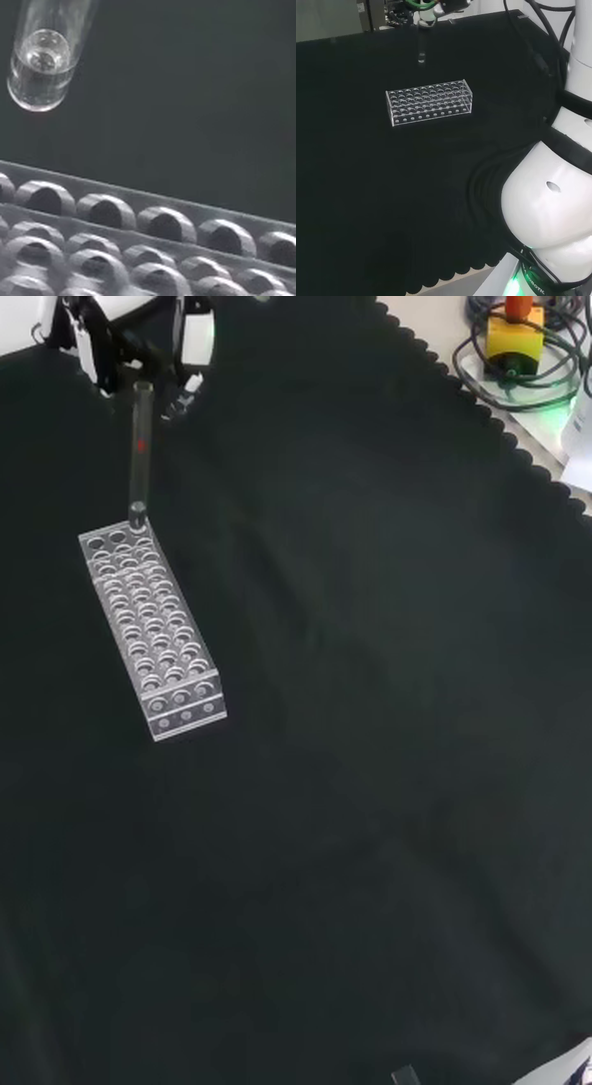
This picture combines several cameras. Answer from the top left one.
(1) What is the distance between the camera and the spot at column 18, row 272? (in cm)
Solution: About 41.0 centimeters
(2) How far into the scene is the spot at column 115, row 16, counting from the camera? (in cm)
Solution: About 50.8 centimeters
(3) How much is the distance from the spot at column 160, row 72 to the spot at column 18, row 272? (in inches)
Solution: About 5.5 inches
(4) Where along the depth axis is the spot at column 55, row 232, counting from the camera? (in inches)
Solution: About 16.7 inches
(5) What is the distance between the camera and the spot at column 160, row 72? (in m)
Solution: About 0.493 meters
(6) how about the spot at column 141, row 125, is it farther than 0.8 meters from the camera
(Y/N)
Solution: N
